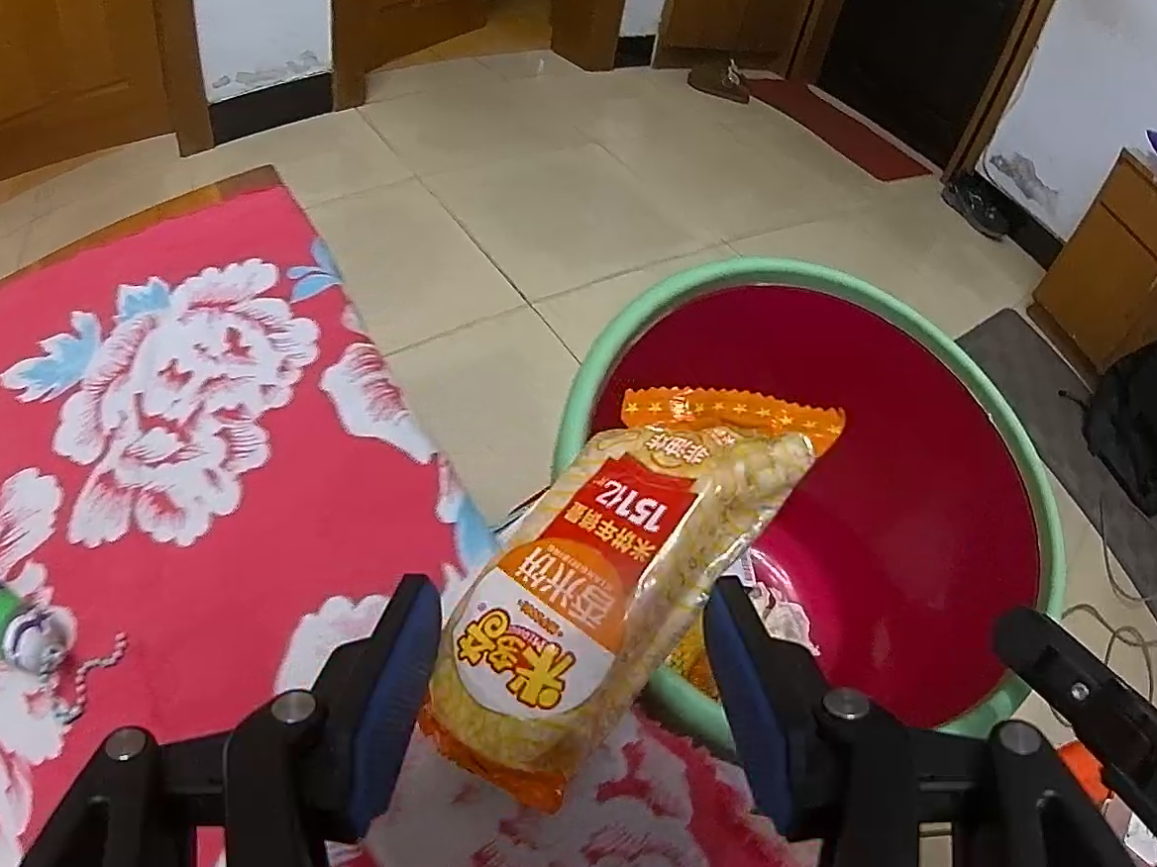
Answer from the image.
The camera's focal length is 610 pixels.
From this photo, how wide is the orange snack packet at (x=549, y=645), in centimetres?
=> 3.9 cm
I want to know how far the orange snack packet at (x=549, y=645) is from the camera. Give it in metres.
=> 0.103 m
